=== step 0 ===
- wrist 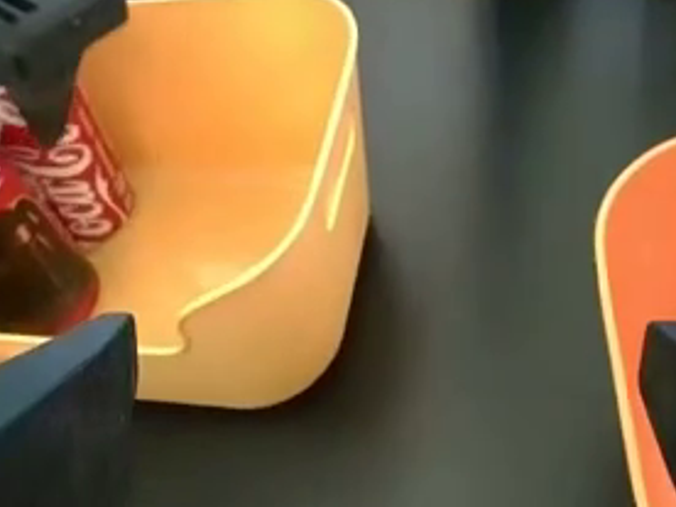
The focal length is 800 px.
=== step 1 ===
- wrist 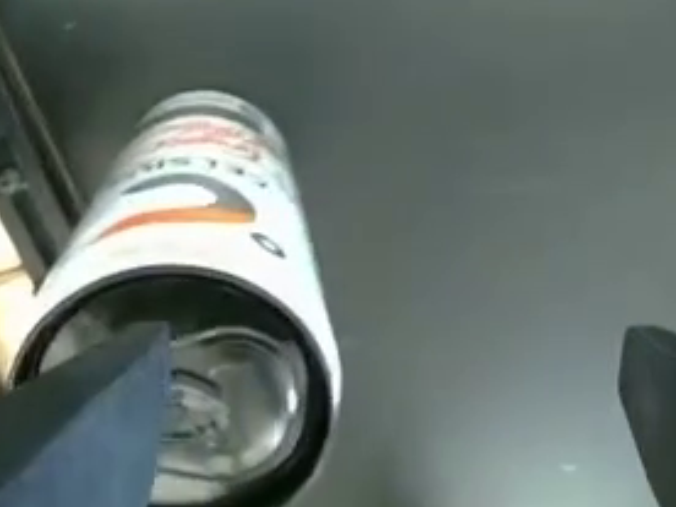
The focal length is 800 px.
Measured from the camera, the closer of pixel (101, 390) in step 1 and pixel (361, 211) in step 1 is pixel (101, 390) in step 1.
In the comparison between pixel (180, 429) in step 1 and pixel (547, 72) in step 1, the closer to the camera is pixel (180, 429) in step 1.
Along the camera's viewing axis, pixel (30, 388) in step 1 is 81 mm out.
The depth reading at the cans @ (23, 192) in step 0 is 373 mm.
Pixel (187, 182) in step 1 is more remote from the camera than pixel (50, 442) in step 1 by 93 mm.
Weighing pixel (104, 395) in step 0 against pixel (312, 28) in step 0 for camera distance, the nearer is pixel (104, 395) in step 0.
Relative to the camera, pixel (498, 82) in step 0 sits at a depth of 485 mm.
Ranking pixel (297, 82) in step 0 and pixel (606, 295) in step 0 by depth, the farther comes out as pixel (297, 82) in step 0.
